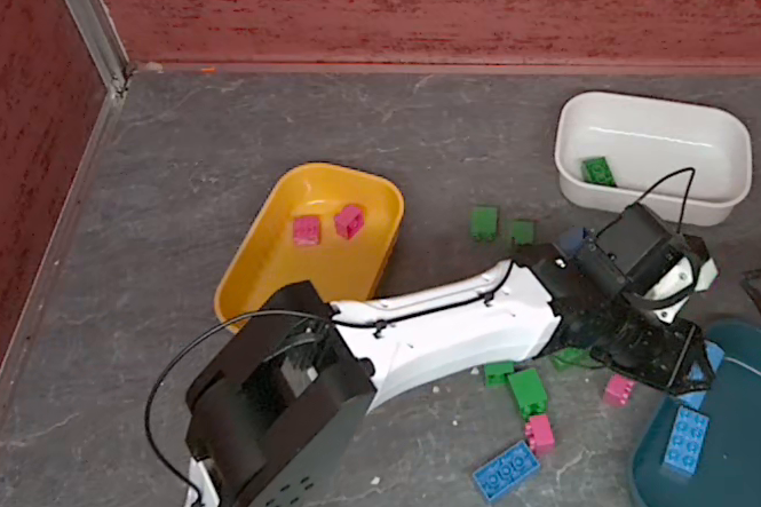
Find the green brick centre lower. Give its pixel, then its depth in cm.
(530, 399), 88.8 cm
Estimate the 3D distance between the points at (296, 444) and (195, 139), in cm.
76.4
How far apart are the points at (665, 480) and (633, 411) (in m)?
0.077
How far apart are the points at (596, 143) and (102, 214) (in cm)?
66.7
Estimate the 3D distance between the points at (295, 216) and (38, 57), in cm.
40.3
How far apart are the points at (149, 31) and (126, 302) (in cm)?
44.3
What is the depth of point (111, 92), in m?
1.281
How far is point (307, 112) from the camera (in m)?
1.202
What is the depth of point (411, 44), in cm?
125.5
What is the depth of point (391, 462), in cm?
87.3
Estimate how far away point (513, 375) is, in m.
0.908
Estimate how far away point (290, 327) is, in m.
0.510
